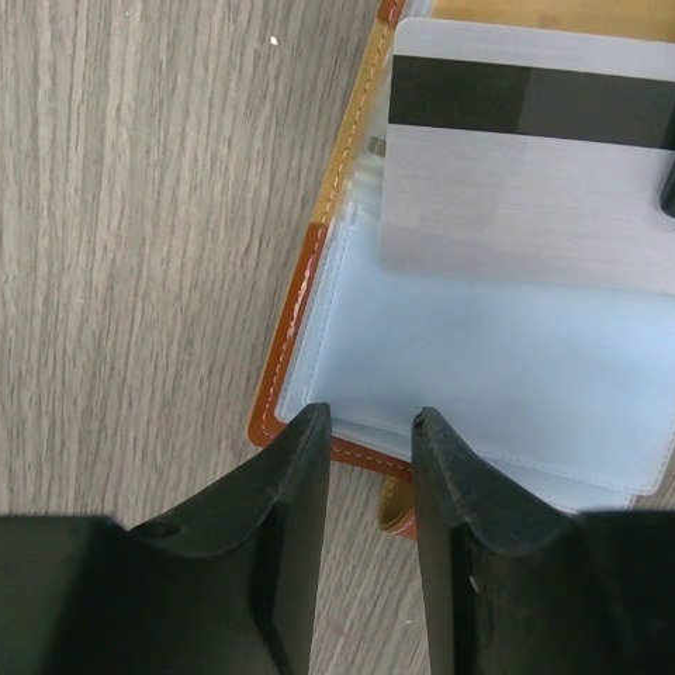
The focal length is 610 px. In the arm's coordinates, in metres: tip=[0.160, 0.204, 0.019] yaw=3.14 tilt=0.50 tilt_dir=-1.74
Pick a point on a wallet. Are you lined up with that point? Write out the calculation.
Wallet: pixel (525, 319)
Going straight down, the gripper lands at: (366, 416)
Offset right in the image ≈ 0.038 m
Offset up in the image ≈ 0.025 m
Image right, in the arm's axes = (cos(yaw), sin(yaw)) = (cos(3.14), sin(3.14)) = (-1.000, 0.002)
Image up, in the arm's axes = (-sin(yaw), cos(yaw)) = (-0.002, -1.000)
Move = offset right · image right + offset up · image up = 0.038 · (-1.000, 0.002) + 0.025 · (-0.002, -1.000) = (-0.038, -0.025) m
Goal = tip + move = (0.160, 0.204) + (-0.038, -0.025) = (0.122, 0.179) m
Length of the move = √((-0.038)² + (-0.025)²) = 0.045 m
Lined up (within 0.02 m)? 0.045 ≥ 0.02, so no
